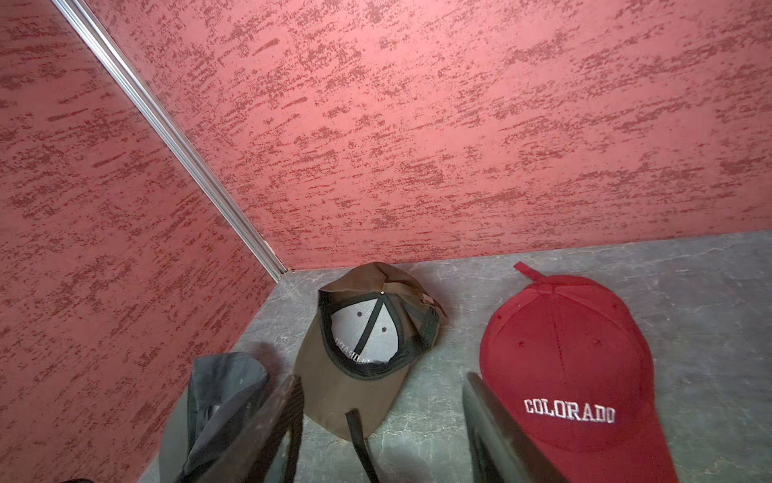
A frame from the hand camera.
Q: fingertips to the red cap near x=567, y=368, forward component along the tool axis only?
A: 12.7 cm
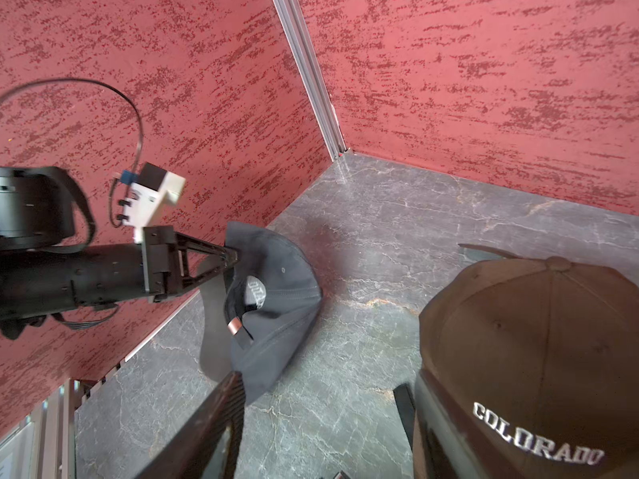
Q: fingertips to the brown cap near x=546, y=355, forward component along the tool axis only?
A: 6.9 cm
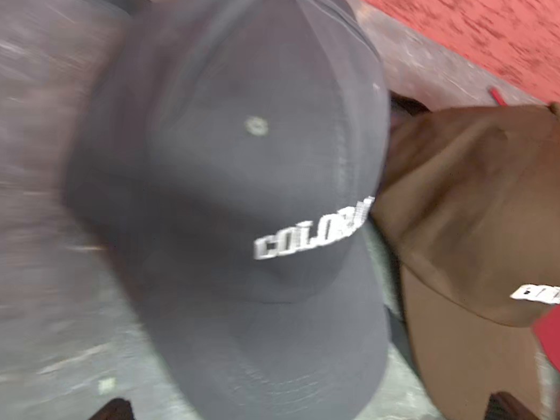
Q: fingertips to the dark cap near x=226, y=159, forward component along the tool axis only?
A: 7.3 cm
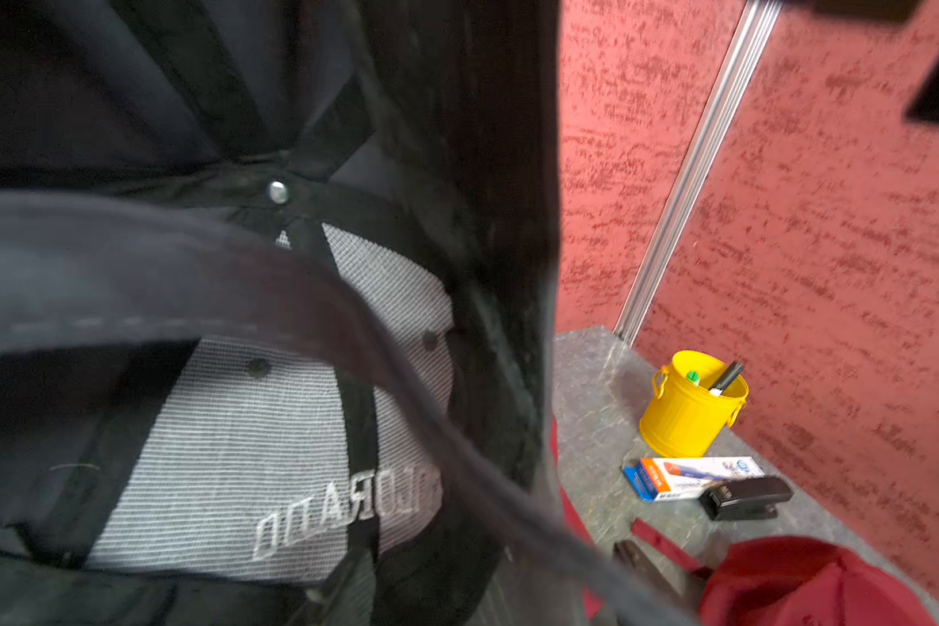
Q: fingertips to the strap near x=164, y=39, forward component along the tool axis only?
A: 7.6 cm
